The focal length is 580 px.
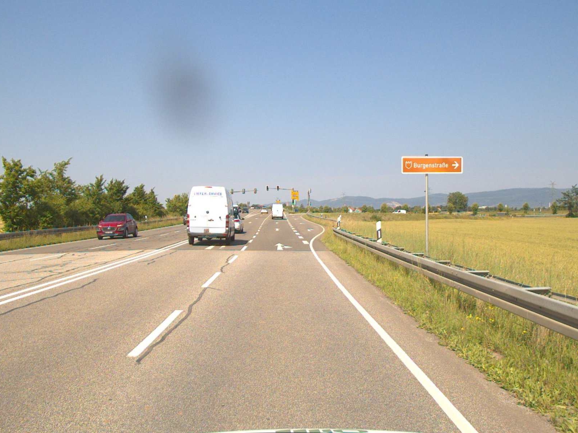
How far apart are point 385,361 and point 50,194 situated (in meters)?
49.5

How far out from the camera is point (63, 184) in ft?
165

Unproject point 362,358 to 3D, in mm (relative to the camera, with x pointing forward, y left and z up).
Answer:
(6373, -800, -1476)

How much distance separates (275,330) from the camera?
25.7ft

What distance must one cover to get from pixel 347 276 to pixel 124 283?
5435 millimetres

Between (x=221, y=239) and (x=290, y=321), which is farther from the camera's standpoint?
(x=221, y=239)

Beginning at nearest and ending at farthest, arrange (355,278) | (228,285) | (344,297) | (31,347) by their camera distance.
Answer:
(31,347), (344,297), (228,285), (355,278)

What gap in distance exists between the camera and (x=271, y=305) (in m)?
9.95

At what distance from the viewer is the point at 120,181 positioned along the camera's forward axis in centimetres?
7097

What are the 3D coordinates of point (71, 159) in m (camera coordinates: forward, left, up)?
(51.58, 19.23, 4.80)

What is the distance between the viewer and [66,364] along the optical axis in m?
6.00

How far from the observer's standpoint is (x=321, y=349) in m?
6.77

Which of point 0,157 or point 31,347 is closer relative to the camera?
point 31,347

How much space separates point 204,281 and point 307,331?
602 cm

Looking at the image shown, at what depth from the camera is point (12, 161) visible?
136 ft

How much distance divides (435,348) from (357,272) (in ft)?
28.9

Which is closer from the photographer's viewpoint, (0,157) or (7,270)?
(7,270)

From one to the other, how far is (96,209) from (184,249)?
3791cm

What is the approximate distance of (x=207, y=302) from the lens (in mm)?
10161

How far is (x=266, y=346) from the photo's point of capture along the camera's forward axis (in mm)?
6763

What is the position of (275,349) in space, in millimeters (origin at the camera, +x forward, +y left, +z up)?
(6778, 153, -1467)

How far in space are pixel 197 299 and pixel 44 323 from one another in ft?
9.70

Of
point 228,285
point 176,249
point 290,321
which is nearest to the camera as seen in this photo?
point 290,321
